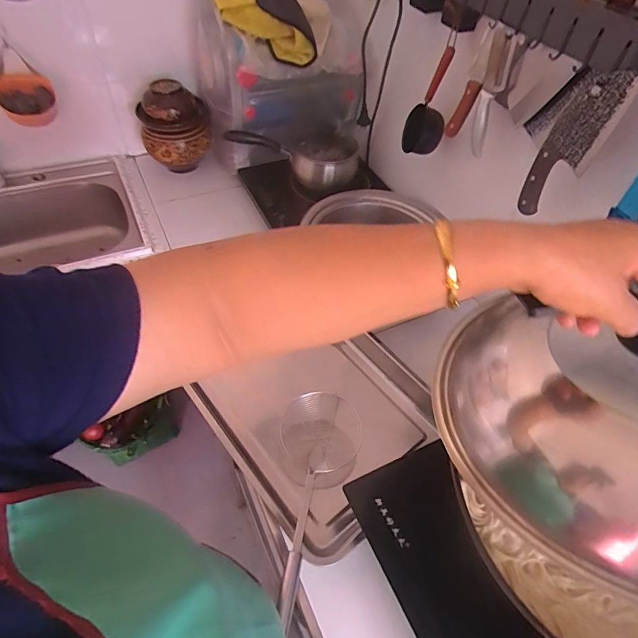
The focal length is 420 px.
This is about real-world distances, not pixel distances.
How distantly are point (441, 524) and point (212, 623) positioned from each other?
51.5 cm

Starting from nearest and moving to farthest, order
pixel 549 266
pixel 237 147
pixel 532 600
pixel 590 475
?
pixel 549 266, pixel 590 475, pixel 532 600, pixel 237 147

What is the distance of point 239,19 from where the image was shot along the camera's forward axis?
42.07 inches

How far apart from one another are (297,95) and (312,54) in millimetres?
108

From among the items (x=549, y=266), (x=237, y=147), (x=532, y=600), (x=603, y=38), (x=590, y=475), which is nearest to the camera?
(x=549, y=266)

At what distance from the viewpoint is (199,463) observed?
1.391 meters

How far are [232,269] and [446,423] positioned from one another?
0.879 feet

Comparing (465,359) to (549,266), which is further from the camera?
(465,359)

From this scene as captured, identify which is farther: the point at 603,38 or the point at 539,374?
the point at 603,38

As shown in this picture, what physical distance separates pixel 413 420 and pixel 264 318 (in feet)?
1.913

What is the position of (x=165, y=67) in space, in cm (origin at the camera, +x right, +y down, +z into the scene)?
(-61.3, -100.5, 169.2)

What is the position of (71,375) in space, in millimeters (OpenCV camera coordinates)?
(-125, 28, 213)

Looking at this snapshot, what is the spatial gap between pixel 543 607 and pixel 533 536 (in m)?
0.142

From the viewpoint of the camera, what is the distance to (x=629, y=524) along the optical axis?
328mm

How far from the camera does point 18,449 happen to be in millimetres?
200

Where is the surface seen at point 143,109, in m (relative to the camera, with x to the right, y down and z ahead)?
(-0.476, -0.568, 1.147)

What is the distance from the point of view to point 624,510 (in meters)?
0.331

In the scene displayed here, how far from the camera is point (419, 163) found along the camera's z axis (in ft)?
4.003

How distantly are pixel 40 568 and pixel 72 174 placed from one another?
129.8cm

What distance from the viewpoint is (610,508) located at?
33.8 cm

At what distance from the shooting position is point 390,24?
0.888m

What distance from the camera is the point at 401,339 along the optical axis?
0.933 meters

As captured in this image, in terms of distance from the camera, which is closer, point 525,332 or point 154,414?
point 525,332
